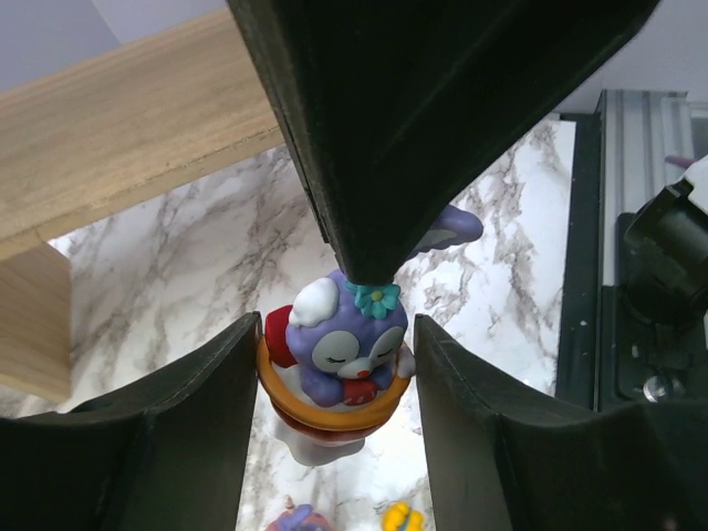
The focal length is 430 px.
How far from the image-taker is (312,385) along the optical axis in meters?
0.127

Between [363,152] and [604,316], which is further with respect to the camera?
[604,316]

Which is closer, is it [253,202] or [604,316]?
[604,316]

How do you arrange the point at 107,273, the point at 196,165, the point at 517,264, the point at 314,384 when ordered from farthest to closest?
the point at 107,273 > the point at 517,264 > the point at 196,165 > the point at 314,384

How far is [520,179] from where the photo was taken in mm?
511

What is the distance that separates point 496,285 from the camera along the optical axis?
44.5cm

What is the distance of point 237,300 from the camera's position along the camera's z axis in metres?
0.490

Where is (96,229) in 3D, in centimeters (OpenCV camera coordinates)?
(-35.7, -5.7, 58.9)

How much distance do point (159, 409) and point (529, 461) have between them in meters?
0.058

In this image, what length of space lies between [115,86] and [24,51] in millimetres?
371

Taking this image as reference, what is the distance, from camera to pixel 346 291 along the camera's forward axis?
11.8cm

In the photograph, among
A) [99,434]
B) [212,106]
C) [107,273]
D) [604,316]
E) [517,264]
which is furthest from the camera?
[107,273]

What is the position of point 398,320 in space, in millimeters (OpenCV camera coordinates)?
(12, 14, 122)

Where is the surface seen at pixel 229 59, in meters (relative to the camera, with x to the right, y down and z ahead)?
(-0.105, -0.175, 0.356)

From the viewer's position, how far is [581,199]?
484 millimetres

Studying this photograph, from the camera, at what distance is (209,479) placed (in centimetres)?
9.4

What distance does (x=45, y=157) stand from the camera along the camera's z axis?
32.8 centimetres

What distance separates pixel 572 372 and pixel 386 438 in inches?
7.01

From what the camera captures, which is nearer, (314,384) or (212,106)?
(314,384)

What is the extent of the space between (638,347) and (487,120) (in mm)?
388

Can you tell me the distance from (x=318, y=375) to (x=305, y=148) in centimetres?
7.3

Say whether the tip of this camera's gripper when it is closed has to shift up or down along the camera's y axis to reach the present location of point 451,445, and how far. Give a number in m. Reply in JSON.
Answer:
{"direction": "down", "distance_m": 0.017}

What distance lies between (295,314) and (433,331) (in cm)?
3.9

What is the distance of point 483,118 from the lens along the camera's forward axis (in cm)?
8.1

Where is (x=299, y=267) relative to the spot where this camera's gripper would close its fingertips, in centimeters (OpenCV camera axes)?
(-6.0, -2.3, 34.9)

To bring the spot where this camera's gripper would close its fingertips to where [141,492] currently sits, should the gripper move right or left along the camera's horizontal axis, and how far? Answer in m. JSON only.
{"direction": "left", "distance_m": 0.027}

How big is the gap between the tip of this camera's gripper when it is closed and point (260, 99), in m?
0.233
